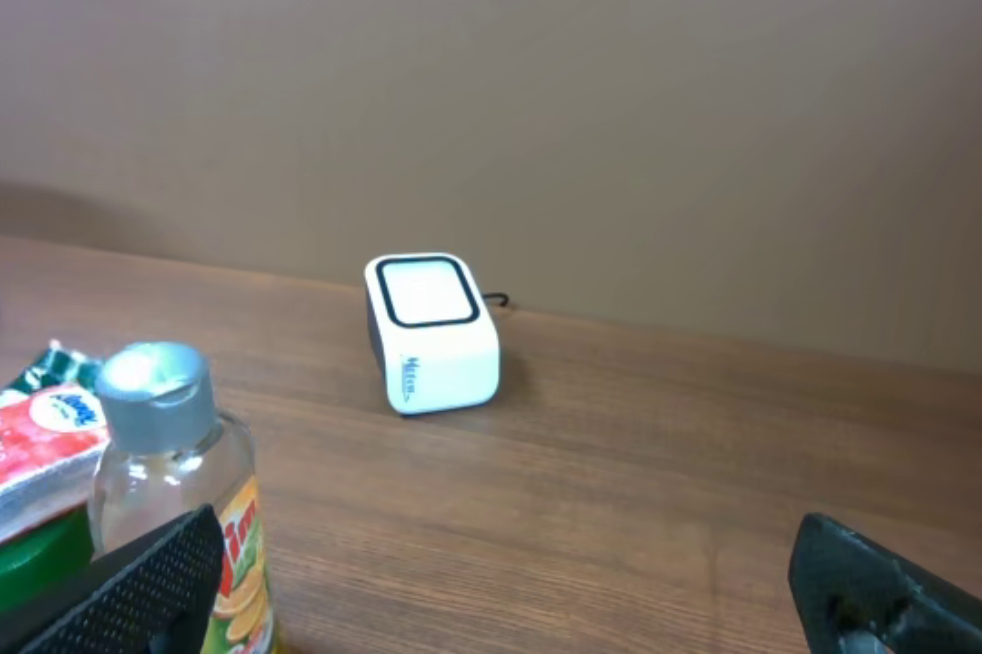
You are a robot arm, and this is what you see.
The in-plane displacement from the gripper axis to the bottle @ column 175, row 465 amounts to 4in left and 2in down.
